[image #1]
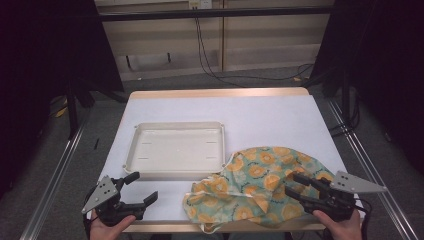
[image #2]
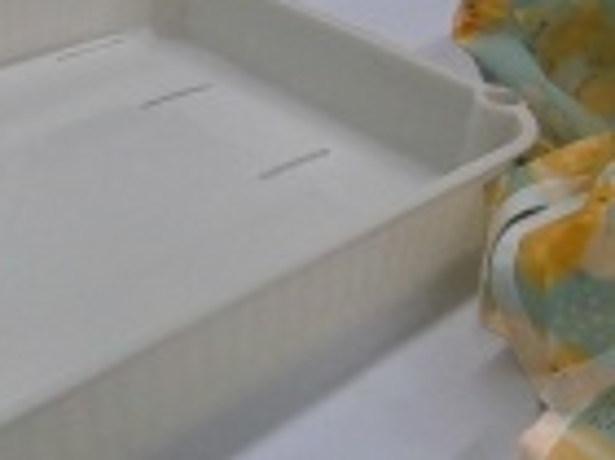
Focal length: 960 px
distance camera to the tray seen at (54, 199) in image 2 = 30.2 cm.
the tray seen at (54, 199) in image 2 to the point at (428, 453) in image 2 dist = 14.4 cm.
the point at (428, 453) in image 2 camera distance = 23.5 cm.
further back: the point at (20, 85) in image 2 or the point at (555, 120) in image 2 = The point at (20, 85) in image 2.
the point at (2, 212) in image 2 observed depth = 29.2 cm.
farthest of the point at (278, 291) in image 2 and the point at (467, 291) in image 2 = The point at (467, 291) in image 2.
